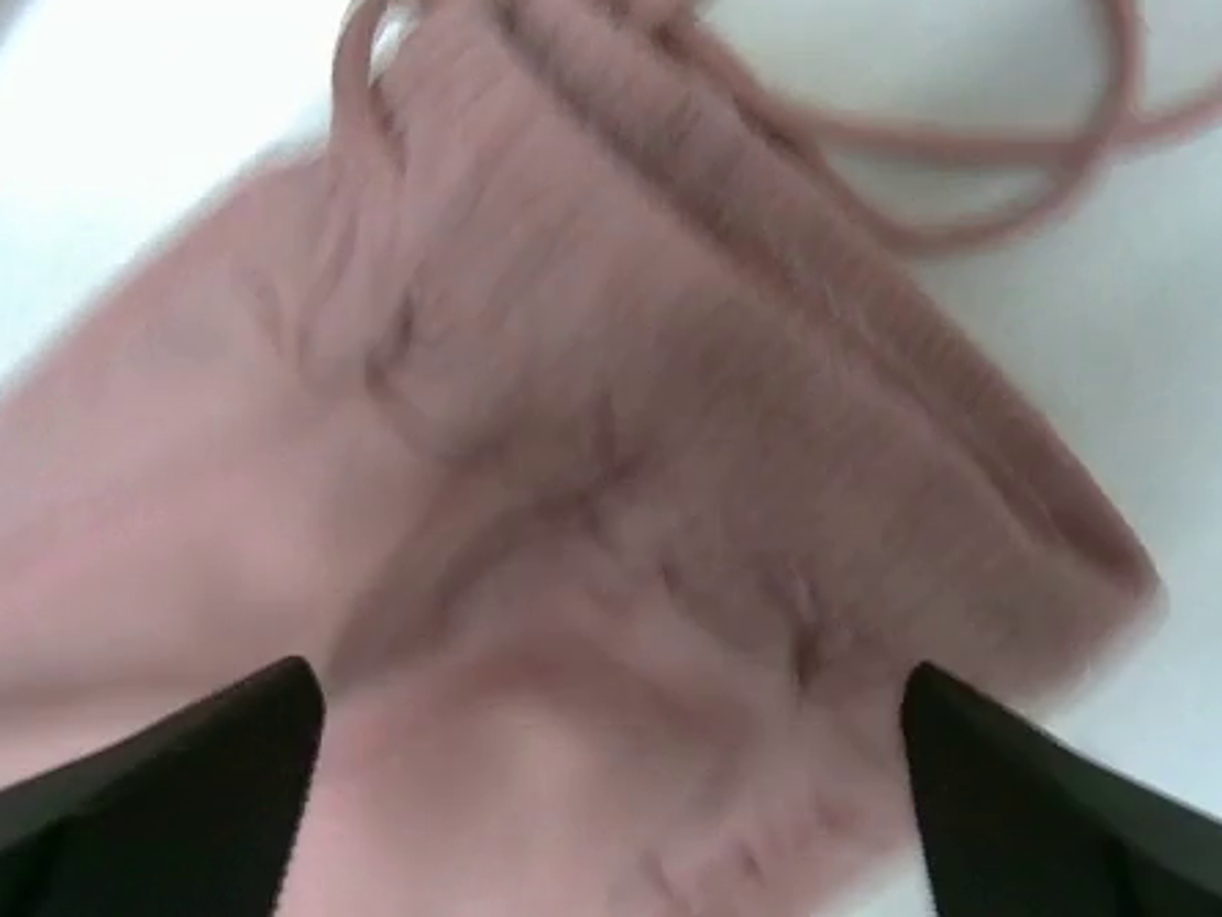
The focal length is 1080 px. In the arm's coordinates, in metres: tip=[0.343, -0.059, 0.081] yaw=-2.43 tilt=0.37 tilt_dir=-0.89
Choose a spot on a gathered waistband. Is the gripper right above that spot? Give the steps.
Gathered waistband: at (704, 413)
Spot straight below the gripper: (615, 514)
Gap right in the picture ≈ 0.015 m
Gap up in the picture ≈ 0.021 m
Picture right, in the arm's axes = (cos(yaw), sin(yaw)) = (cos(-2.43), sin(-2.43)) = (-0.757, -0.653)
Picture up, in the arm's axes = (-sin(yaw), cos(yaw)) = (0.653, -0.757)
Move = gap right × picture right + gap up × picture up = 0.015 × (-0.757, -0.653) + 0.021 × (0.653, -0.757) = (0.002, -0.026) m
Goal = tip + move = (0.343, -0.059) + (0.002, -0.026) = (0.345, -0.085) m
Length of the move = √(0.002² + (-0.026)²) = 0.026 m
Lined up (within 0.02 m)? 0.026 ≥ 0.02, so no
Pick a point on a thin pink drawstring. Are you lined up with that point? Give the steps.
Thin pink drawstring: at (959, 144)
Spot straight below the gripper: (615, 514)
Gap right in the picture ≈ 0.059 m
Gap up in the picture ≈ 0.062 m
Picture right, in the arm's axes = (cos(yaw), sin(yaw)) = (cos(-2.43), sin(-2.43)) = (-0.757, -0.653)
Picture up, in the arm's axes = (-sin(yaw), cos(yaw)) = (0.653, -0.757)
Move = gap right × picture right + gap up × picture up = 0.059 × (-0.757, -0.653) + 0.062 × (0.653, -0.757) = (-0.004, -0.085) m
Goal = tip + move = (0.343, -0.059) + (-0.004, -0.085) = (0.339, -0.144) m
Length of the move = √((-0.004)² + (-0.085)²) = 0.085 m
Lined up (within 0.02 m)? 0.085 ≥ 0.02, so no
